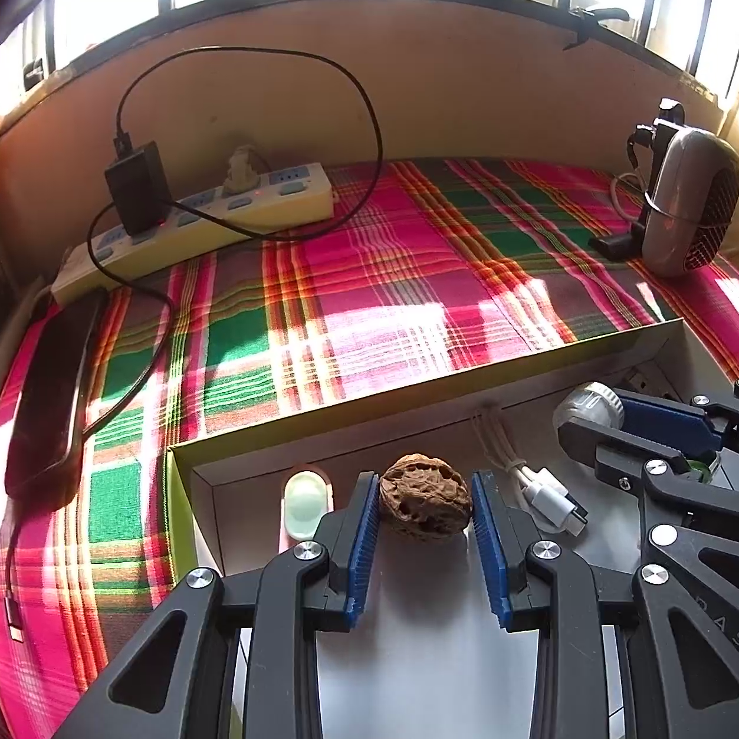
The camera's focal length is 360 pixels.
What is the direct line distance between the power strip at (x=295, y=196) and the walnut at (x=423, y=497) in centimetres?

About 23.1 cm.

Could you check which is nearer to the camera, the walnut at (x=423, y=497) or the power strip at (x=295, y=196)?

The walnut.

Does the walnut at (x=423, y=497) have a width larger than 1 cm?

Yes.

